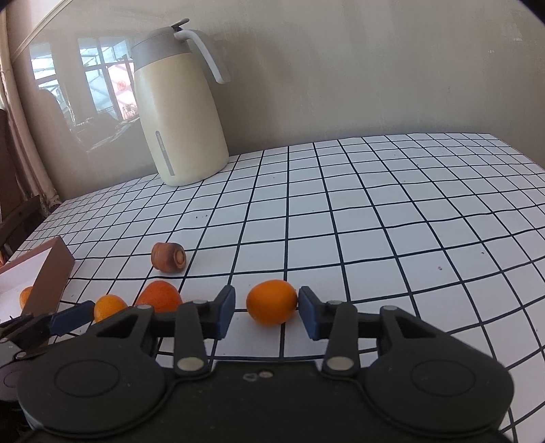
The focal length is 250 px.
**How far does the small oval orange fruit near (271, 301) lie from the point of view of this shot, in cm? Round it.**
~14 centimeters

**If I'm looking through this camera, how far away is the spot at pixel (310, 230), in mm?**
~243 millimeters

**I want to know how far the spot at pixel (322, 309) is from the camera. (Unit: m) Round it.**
~0.10 meters

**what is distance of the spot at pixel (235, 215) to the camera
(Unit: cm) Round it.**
~29 centimeters

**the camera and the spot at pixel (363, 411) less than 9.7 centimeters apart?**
yes

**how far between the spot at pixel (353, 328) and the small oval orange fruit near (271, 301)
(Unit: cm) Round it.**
~7 centimeters

